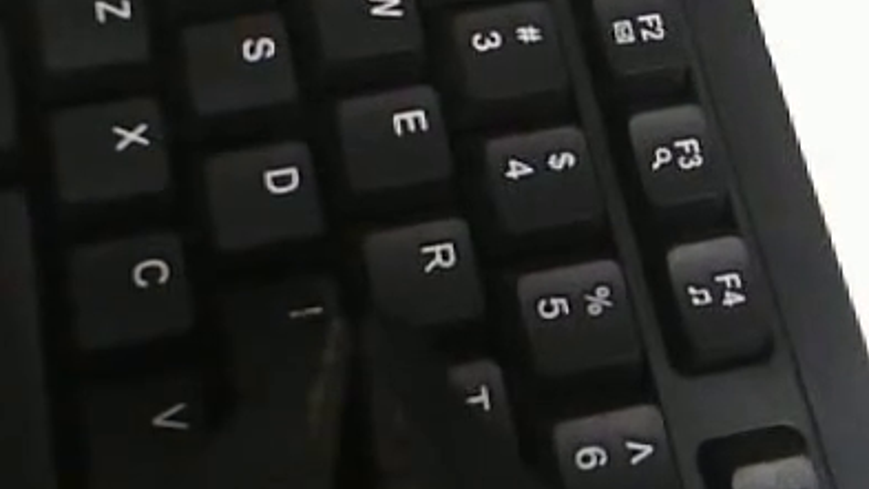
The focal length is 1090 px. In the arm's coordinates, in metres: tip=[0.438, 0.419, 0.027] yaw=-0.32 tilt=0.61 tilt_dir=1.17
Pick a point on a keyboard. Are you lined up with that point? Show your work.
Keyboard: pixel (142, 58)
Where the gripper would land if lowered vertically: (341, 450)
Gap right in the picture ≈ -0.029 m
Gap up in the picture ≈ 0.052 m
Picture right, in the arm's axes = (cos(yaw), sin(yaw)) = (cos(-0.32), sin(-0.32)) = (0.949, -0.315)
Picture up, in the arm's axes = (-sin(yaw), cos(yaw)) = (0.315, 0.949)
Move = gap right × picture right + gap up × picture up = -0.029 × (0.949, -0.315) + 0.052 × (0.315, 0.949) = (-0.011, 0.058) m
Target = tip + move = (0.438, 0.419) + (-0.011, 0.058) = (0.427, 0.477) m
Length of the move = √((-0.011)² + 0.058²) = 0.059 m
Lined up (within 0.02 m)? 0.059 ≥ 0.02, so no
